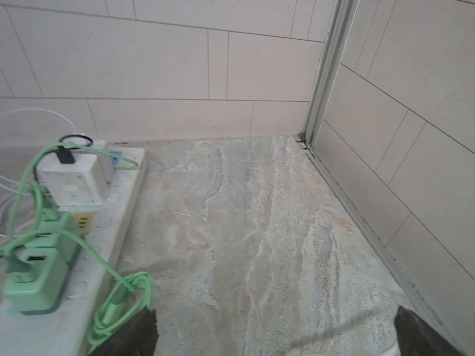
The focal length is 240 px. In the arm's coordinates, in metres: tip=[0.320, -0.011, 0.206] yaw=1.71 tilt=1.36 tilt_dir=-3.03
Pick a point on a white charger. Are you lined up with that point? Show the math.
White charger: pixel (71, 181)
Going straight down, the gripper lands: below the picture
Error right in the picture ≈ -0.229 m
Error up in the picture ≈ 0.194 m
Picture right, in the arm's axes = (cos(yaw), sin(yaw)) = (cos(1.71), sin(1.71)) = (-0.139, 0.990)
Picture up, in the arm's axes = (-sin(yaw), cos(yaw)) = (-0.990, -0.139)
Move = error right × picture right + error up × picture up = -0.229 × (-0.139, 0.990) + 0.194 × (-0.990, -0.139) = (-0.160, -0.254) m
Goal = tip + move = (0.320, -0.011) + (-0.160, -0.254) = (0.160, -0.265) m
Length of the move = √((-0.160)² + (-0.254)²) = 0.300 m
Lined up (within 0.02 m)? 0.300 ≥ 0.02, so no
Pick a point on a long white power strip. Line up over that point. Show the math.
Long white power strip: pixel (35, 342)
Going straight down, the gripper lands: below the picture
Error right in the picture ≈ -0.192 m
Error up in the picture ≈ 0.046 m
Picture right, in the arm's axes = (cos(yaw), sin(yaw)) = (cos(1.71), sin(1.71)) = (-0.139, 0.990)
Picture up, in the arm's axes = (-sin(yaw), cos(yaw)) = (-0.990, -0.139)
Move = error right × picture right + error up × picture up = -0.192 × (-0.139, 0.990) + 0.046 × (-0.990, -0.139) = (-0.019, -0.196) m
Goal = tip + move = (0.320, -0.011) + (-0.019, -0.196) = (0.301, -0.207) m
Length of the move = √((-0.019)² + (-0.196)²) = 0.197 m
Lined up before the move (within 0.02 m)? 0.197 ≥ 0.02, so no
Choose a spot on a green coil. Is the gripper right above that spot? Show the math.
Green coil: pixel (123, 301)
Going straight down, the gripper lands: below the picture
Error right in the picture ≈ -0.133 m
Error up in the picture ≈ 0.085 m
Picture right, in the arm's axes = (cos(yaw), sin(yaw)) = (cos(1.71), sin(1.71)) = (-0.139, 0.990)
Picture up, in the arm's axes = (-sin(yaw), cos(yaw)) = (-0.990, -0.139)
Move = error right × picture right + error up × picture up = -0.133 × (-0.139, 0.990) + 0.085 × (-0.990, -0.139) = (-0.066, -0.143) m
Goal = tip + move = (0.320, -0.011) + (-0.066, -0.143) = (0.254, -0.154) m
Length of the move = √((-0.066)² + (-0.143)²) = 0.157 m
Lined up (within 0.02 m)? 0.157 ≥ 0.02, so no
